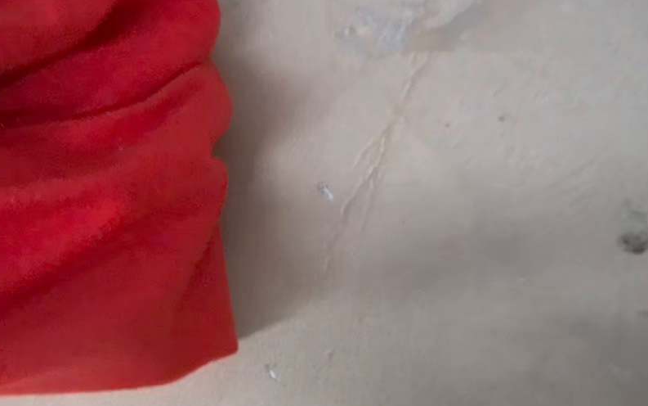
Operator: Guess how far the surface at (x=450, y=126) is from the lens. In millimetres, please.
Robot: approx. 159 millimetres
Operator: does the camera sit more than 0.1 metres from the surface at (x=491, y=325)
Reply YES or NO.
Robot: YES
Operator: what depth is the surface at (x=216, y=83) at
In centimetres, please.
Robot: approx. 16.2 centimetres
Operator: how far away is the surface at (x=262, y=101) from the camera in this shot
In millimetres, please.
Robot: approx. 187 millimetres
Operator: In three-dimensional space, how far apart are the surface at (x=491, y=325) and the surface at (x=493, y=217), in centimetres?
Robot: approx. 2.6 centimetres
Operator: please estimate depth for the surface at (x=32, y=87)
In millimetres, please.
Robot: approx. 130 millimetres
